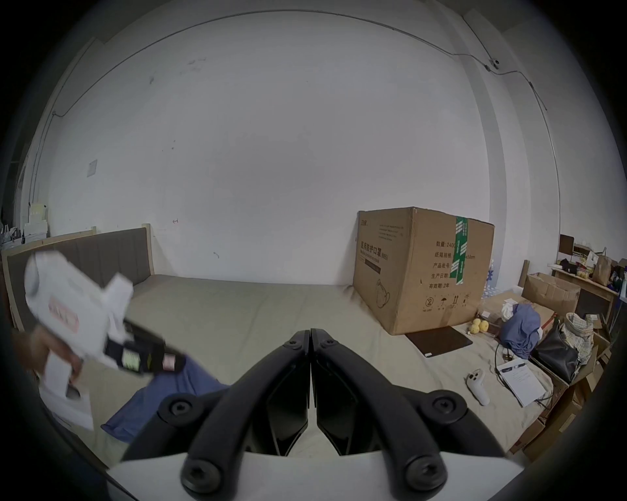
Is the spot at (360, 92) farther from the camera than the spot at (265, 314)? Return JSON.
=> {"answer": true}
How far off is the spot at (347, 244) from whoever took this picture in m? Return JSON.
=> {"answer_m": 1.195}
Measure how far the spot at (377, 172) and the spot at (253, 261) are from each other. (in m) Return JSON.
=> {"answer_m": 1.005}
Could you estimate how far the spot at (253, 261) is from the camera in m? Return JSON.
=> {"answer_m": 1.158}
